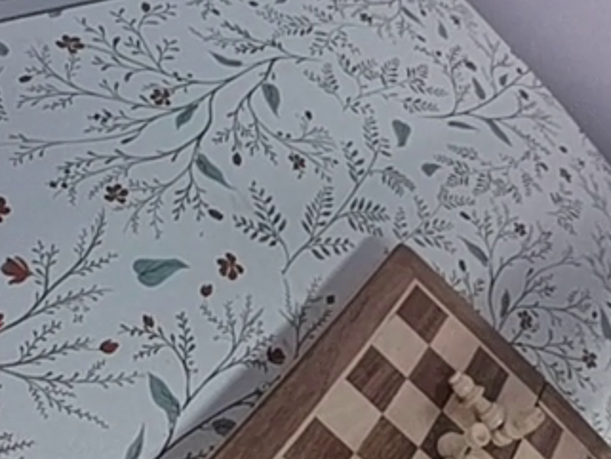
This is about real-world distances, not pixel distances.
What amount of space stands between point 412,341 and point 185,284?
0.140 metres

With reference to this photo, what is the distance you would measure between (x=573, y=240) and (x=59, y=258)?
451mm

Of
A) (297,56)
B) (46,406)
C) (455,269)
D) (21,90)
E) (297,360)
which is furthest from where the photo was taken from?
(297,56)

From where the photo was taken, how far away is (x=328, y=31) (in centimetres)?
56.4

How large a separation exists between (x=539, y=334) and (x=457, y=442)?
0.531 feet

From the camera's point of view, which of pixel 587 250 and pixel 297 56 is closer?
pixel 297 56

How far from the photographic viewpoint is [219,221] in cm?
40.3

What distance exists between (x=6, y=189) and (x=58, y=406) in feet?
0.424

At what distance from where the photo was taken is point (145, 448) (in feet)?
1.014

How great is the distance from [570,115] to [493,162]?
253 millimetres

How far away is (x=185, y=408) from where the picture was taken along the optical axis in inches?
12.98

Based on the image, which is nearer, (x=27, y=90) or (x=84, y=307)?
(x=84, y=307)

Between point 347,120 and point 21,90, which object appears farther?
point 347,120

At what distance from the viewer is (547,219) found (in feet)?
1.860

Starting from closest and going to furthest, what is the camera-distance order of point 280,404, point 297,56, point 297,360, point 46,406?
point 46,406 → point 280,404 → point 297,360 → point 297,56

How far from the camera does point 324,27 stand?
22.16 inches

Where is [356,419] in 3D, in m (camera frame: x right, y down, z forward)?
(0.029, 0.104, 0.344)

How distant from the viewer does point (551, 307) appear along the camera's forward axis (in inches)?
20.00

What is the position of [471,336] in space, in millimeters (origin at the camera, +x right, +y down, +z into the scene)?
(109, 70, 415)

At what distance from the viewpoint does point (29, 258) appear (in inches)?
13.00

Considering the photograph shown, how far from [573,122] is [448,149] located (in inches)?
9.46

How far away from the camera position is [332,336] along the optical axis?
36.6 cm

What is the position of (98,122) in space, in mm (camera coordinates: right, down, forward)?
(-133, -68, 397)
